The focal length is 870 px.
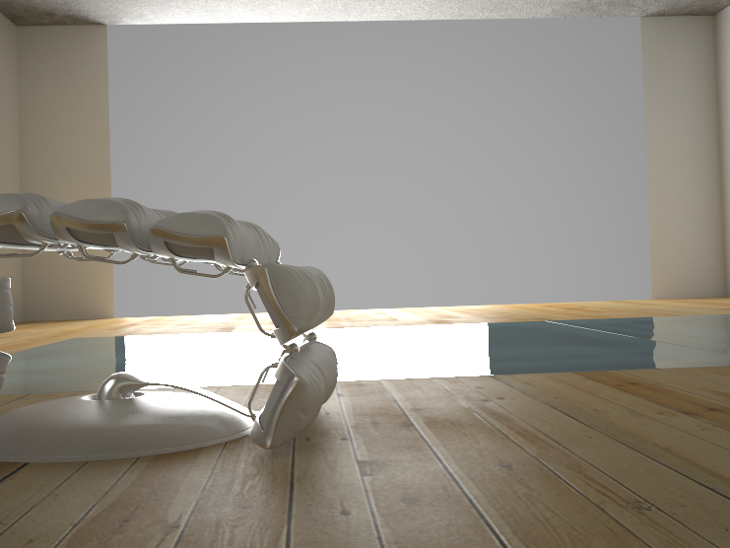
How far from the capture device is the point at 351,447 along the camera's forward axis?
1.41 meters

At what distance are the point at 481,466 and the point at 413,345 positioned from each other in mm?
2175

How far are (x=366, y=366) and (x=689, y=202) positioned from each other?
18.6 feet

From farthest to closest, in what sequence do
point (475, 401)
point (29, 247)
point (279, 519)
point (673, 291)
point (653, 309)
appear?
point (673, 291)
point (653, 309)
point (475, 401)
point (29, 247)
point (279, 519)

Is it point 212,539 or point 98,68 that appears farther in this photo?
point 98,68

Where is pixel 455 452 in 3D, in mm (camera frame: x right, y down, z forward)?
(139, 274, 1346)

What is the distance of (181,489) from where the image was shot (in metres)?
1.17

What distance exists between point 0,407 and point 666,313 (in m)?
4.05

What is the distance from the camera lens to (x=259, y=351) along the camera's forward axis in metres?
3.38

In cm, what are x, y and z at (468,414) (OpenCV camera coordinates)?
(20, 27, 171)

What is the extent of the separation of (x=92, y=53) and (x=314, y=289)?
21.2 ft

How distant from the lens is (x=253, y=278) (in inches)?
53.9

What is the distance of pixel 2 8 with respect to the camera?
6731 millimetres

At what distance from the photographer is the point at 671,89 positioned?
754 centimetres

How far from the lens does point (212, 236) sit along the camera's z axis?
135 centimetres

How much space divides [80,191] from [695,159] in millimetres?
5241

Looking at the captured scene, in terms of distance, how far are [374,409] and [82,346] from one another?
253cm

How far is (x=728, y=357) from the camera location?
260 cm

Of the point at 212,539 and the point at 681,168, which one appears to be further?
the point at 681,168

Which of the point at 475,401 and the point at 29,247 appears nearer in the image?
the point at 29,247

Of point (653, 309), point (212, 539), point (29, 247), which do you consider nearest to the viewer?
point (212, 539)

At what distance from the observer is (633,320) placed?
179 inches

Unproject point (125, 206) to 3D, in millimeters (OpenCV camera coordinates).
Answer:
(-388, -109, 1414)
